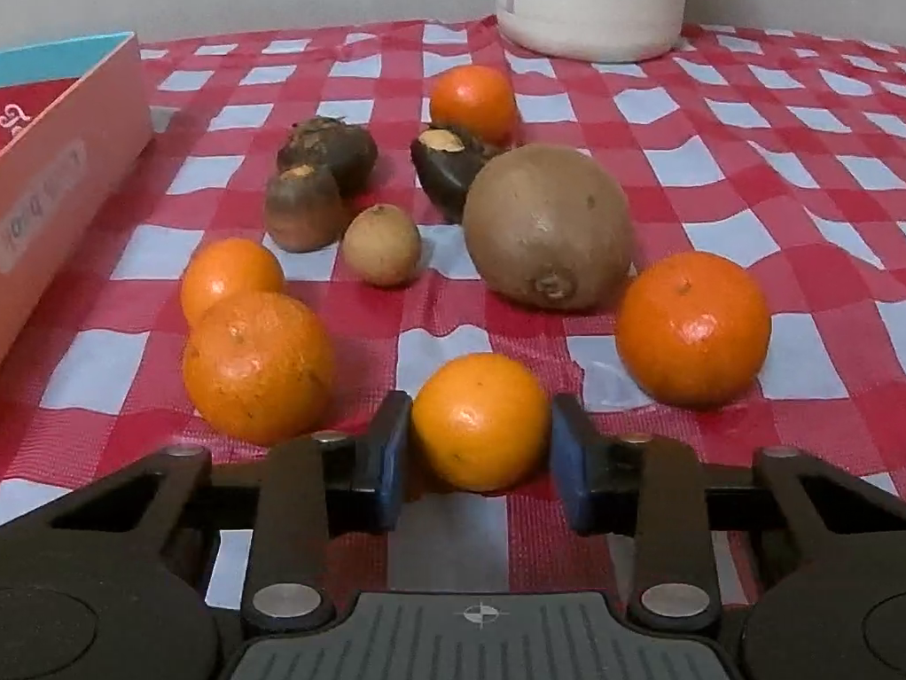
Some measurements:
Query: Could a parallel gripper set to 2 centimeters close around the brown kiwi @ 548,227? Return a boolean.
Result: False
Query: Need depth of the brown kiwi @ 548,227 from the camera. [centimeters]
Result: 18.9 centimeters
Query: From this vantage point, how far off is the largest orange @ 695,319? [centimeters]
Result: 16.0 centimeters
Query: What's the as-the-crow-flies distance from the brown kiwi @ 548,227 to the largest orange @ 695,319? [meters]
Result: 0.051 meters
